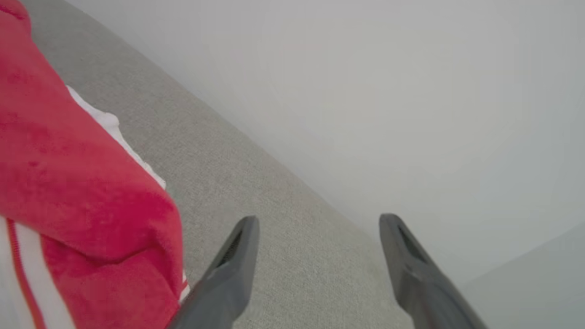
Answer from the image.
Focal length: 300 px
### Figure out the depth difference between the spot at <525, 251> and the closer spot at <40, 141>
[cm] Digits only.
51

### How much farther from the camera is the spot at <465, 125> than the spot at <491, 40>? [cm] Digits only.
7

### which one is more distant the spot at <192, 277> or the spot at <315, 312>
spot at <315, 312>

